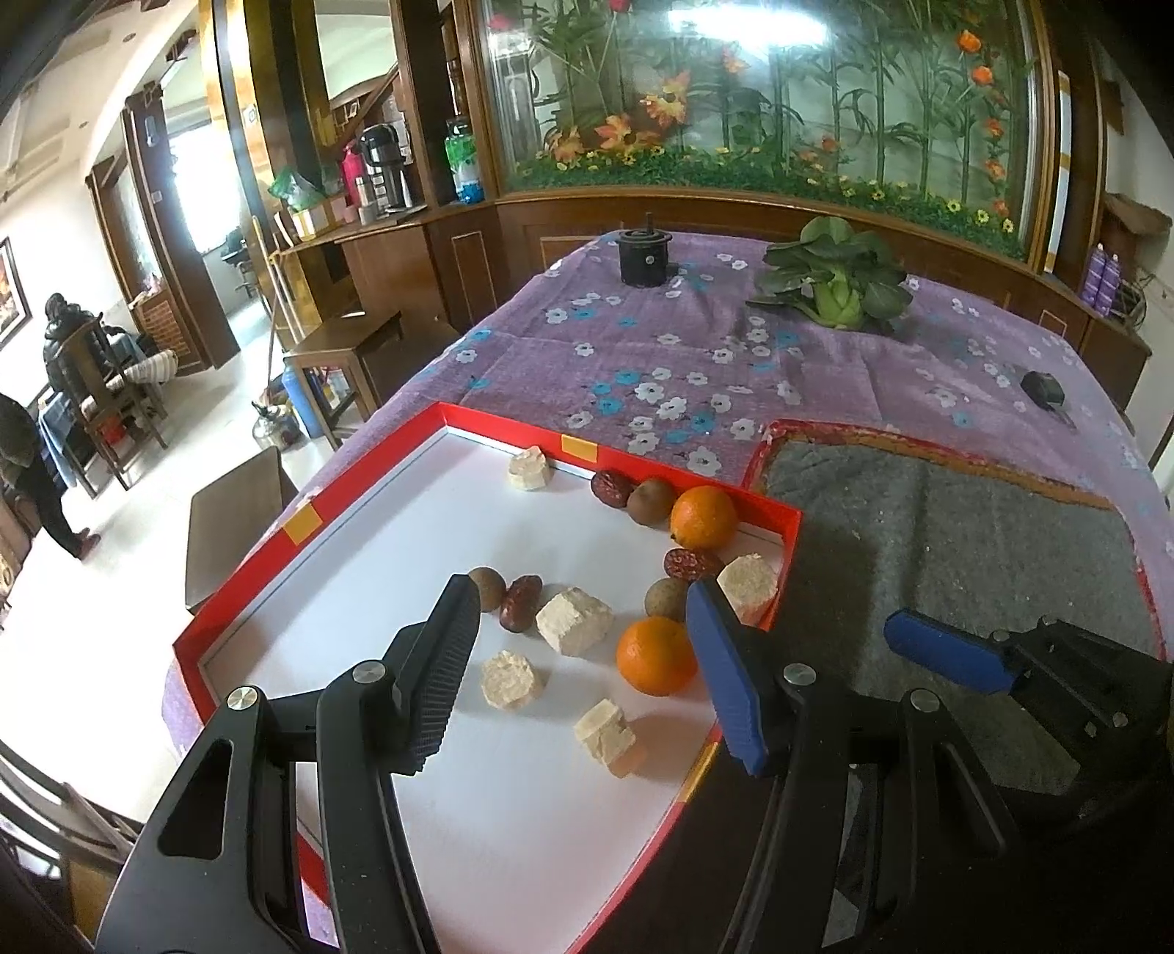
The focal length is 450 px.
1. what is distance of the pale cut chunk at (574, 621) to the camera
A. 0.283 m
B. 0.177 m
B
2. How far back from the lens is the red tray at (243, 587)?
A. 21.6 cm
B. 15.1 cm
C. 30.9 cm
A
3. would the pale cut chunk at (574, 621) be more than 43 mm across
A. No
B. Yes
A
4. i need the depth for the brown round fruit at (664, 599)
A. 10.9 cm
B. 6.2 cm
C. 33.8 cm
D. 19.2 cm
D
